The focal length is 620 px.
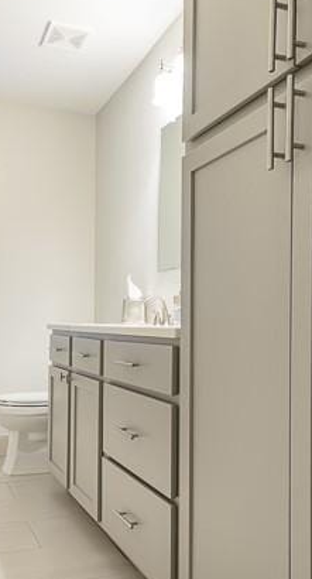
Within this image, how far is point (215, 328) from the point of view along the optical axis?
1.34 metres

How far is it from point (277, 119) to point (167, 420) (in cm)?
80

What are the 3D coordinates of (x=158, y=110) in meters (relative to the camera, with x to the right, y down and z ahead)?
(0.02, -0.92, 3.28)

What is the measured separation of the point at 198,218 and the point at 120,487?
929mm

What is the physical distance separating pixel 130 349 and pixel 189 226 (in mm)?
527

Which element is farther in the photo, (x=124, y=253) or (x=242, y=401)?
(x=124, y=253)

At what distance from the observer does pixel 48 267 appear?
4.11 meters

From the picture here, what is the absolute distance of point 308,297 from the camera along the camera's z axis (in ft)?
3.32

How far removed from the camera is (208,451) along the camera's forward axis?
136cm

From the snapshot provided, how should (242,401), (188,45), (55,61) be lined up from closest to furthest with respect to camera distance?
(242,401), (188,45), (55,61)

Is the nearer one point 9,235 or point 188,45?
point 188,45

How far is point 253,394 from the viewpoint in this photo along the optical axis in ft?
3.87

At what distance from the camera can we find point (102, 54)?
3.39m

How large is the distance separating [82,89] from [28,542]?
8.68 ft

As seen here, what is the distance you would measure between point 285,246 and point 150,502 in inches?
35.5

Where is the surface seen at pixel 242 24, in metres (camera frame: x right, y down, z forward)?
(0.18, -0.54, 1.29)

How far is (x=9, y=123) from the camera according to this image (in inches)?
160

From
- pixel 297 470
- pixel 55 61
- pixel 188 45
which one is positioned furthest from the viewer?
pixel 55 61

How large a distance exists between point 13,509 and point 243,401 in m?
1.90

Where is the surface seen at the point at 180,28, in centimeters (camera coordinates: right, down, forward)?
(11, -123, 299)

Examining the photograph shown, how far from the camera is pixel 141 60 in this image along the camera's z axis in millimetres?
3449

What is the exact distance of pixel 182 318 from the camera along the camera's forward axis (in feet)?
4.95

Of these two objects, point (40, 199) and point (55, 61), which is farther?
point (40, 199)
